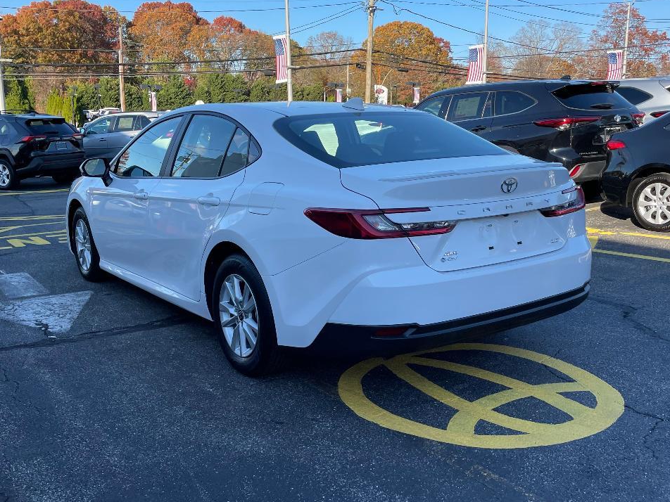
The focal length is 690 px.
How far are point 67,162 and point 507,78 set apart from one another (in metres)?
60.5

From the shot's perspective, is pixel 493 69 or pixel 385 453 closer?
pixel 385 453

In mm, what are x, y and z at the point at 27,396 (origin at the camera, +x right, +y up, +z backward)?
(-1693, -799, -3756)

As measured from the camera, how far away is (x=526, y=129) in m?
9.60

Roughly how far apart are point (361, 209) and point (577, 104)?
23.5 feet

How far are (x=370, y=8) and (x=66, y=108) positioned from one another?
2805 centimetres

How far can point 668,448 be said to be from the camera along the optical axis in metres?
3.02

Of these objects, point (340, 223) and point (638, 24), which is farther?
point (638, 24)

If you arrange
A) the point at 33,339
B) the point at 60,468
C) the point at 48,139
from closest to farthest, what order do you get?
the point at 60,468
the point at 33,339
the point at 48,139

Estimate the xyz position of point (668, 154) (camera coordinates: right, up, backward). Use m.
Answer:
(3.78, 1.10, -7.82)

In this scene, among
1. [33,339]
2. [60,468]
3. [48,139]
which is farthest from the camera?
[48,139]

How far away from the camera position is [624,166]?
26.9 feet

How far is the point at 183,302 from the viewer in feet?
14.9

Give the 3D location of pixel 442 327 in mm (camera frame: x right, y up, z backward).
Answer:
(504, -359, -3235)

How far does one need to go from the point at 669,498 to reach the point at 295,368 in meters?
2.13

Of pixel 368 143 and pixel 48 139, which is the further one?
pixel 48 139

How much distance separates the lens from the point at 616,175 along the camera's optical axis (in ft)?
27.2

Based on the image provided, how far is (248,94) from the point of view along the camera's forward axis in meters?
69.2

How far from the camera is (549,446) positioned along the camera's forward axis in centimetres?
307

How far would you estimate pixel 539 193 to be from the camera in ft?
11.8

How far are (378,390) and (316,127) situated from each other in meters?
1.55

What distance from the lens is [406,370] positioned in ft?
13.2

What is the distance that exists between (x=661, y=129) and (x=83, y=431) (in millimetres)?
7205
